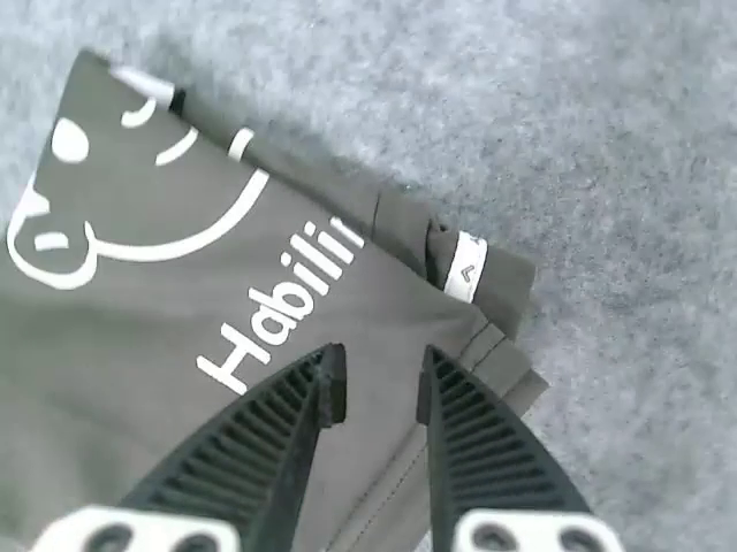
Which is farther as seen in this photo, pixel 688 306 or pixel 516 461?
pixel 688 306

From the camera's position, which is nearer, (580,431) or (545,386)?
(545,386)

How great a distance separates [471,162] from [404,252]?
41 mm

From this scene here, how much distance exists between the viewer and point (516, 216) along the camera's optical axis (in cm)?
18.6

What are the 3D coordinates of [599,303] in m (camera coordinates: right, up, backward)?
(0.080, -0.010, -0.190)

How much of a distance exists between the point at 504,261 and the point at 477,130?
1.86 inches

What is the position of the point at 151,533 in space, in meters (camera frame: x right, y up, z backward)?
(-0.031, -0.035, -0.071)

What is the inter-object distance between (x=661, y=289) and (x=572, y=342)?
0.04 meters

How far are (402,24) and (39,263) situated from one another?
0.467 feet

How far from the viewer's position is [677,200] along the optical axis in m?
0.18

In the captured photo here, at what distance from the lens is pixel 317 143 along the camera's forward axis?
181 millimetres

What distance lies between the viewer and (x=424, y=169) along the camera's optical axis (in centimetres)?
18.3

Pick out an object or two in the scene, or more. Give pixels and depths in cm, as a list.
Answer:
- small white tag (463, 275): 17.0 cm
- dark shirt (151, 346): 16.5 cm

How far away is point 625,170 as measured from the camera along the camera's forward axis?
18.4 cm

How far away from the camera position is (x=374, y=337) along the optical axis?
16.4 centimetres

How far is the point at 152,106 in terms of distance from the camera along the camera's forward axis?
159mm

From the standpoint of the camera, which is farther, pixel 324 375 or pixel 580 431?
pixel 580 431

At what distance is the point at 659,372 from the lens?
0.19 m
